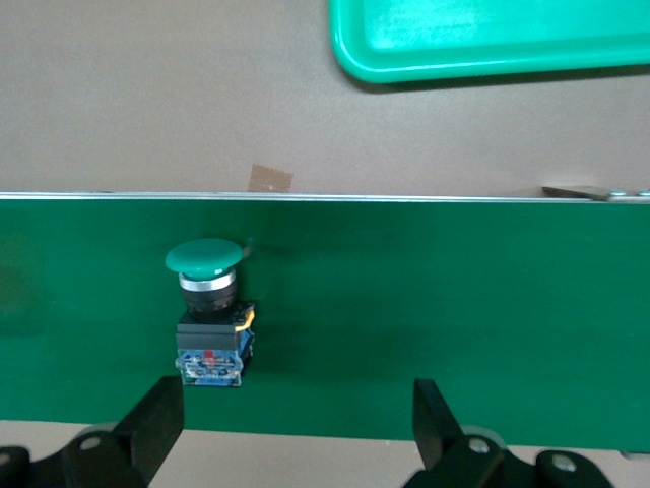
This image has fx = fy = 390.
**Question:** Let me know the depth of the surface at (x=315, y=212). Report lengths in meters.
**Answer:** Looking through the camera, the surface at (x=315, y=212) is about 0.212 meters away.

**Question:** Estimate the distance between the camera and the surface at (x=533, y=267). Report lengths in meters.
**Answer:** The range from the camera to the surface at (x=533, y=267) is 0.211 meters.

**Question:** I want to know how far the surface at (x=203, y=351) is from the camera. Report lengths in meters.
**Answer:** The camera sees the surface at (x=203, y=351) at a depth of 0.195 meters.

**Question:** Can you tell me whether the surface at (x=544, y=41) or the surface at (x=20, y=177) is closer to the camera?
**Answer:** Out of the surface at (x=544, y=41) and the surface at (x=20, y=177), closest to the camera is the surface at (x=544, y=41).

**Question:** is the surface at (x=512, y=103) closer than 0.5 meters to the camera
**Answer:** yes

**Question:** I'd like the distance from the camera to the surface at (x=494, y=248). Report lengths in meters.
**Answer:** Looking through the camera, the surface at (x=494, y=248) is about 0.210 meters away.

